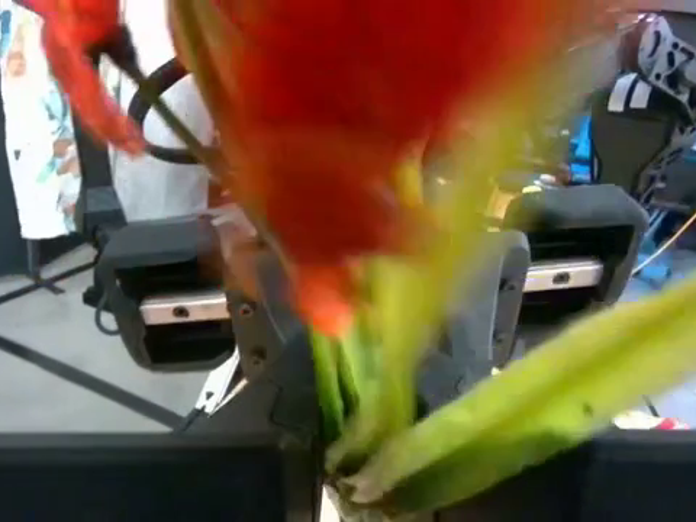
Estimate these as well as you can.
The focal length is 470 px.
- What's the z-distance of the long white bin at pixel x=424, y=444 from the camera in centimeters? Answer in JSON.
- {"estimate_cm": null}
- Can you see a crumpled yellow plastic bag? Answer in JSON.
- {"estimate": false}
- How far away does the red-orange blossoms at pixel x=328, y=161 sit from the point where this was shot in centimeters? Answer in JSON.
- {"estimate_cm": 7}
